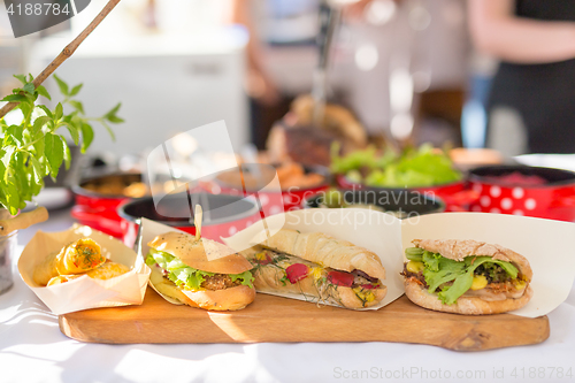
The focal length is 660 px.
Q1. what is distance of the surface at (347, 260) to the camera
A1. It's roughly 66.7 cm from the lens.

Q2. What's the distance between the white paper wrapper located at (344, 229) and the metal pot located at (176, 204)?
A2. Straight line: 20.6 cm.

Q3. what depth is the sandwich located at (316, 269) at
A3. I'd estimate 69.1 cm.

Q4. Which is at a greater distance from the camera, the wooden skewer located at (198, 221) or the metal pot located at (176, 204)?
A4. The farther one is the metal pot.

